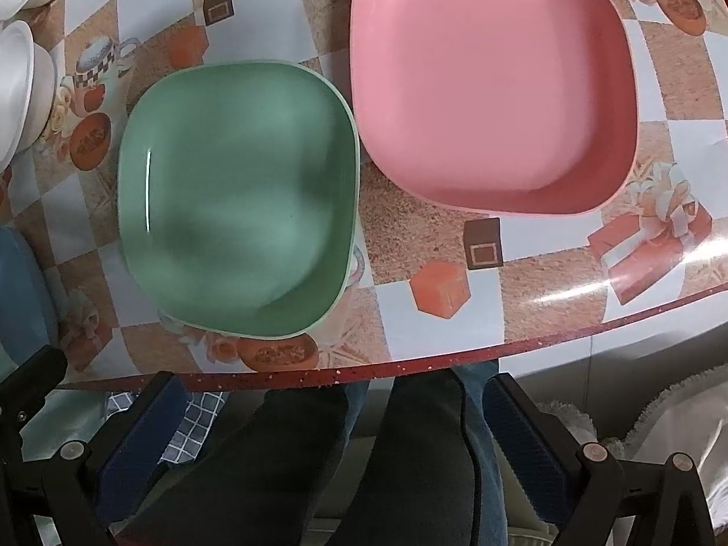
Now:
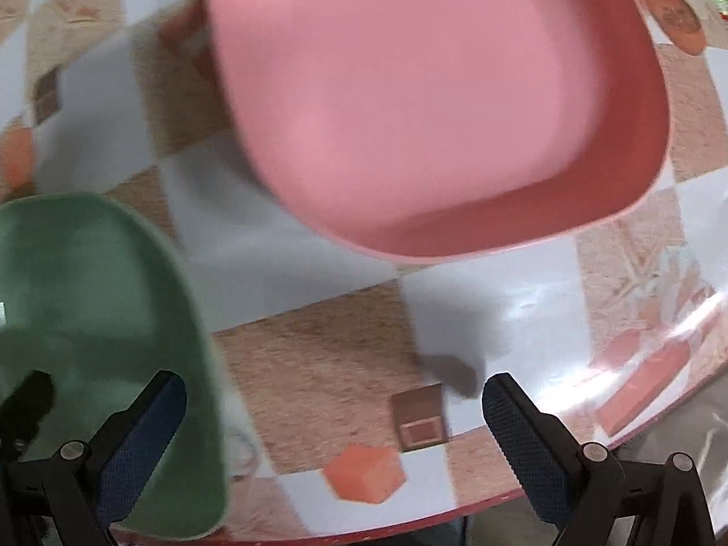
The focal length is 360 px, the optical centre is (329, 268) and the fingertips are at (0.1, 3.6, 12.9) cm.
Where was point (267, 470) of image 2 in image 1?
[368, 279]
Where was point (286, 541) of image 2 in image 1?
[361, 367]
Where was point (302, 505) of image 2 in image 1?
[387, 317]
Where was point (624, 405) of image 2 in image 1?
[631, 274]
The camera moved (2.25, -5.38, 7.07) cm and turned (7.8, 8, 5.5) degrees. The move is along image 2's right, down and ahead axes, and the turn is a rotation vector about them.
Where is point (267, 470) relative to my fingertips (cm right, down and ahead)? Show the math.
Same point in image 1: (368, 279)
Lens distortion: too large to triangulate
Depth ≈ 13.7 cm
Right of the camera ≈ -2.7 cm
Down from the camera ≈ 8.8 cm
Offset = (right, down, depth) - fingertips = (-2.7, 8.8, 13.7) - (0.1, 3.6, 12.9) = (-2.8, 5.2, 0.8) cm
If I closed now, would that point be between the fingertips? no
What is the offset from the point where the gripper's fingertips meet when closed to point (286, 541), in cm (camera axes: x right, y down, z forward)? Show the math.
Same point in image 1: (361, 367)
Lens distortion: too large to triangulate
Depth ≈ 14.3 cm
Right of the camera ≈ -2.2 cm
Down from the camera ≈ 13.9 cm
Offset = (right, down, depth) - fingertips = (-2.2, 13.9, 14.3) - (0.1, 3.6, 12.9) = (-2.3, 10.3, 1.4) cm
If I closed now, would that point be between the fingertips? no
